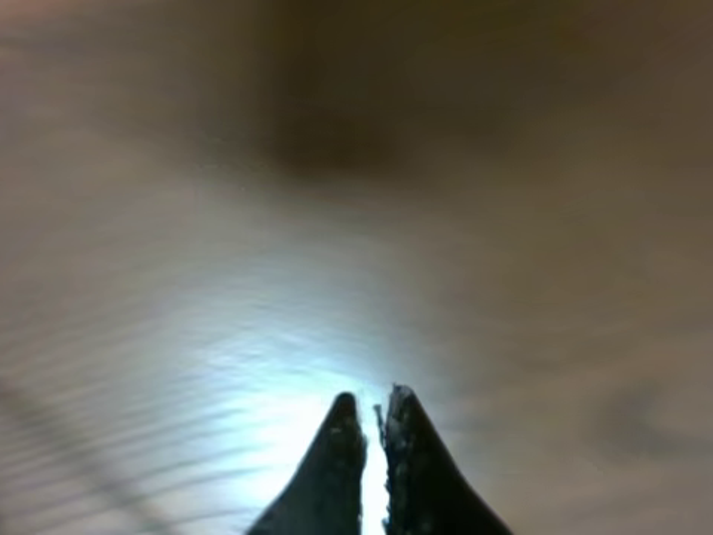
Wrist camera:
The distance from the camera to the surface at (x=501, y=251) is 0.178 metres.
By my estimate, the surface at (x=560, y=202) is 0.176 metres from the camera.
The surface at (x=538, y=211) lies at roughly 0.176 metres from the camera.
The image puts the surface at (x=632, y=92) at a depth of 0.172 metres.
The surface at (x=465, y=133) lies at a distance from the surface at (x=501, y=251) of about 0.045 metres.
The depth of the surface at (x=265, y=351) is 0.176 metres.
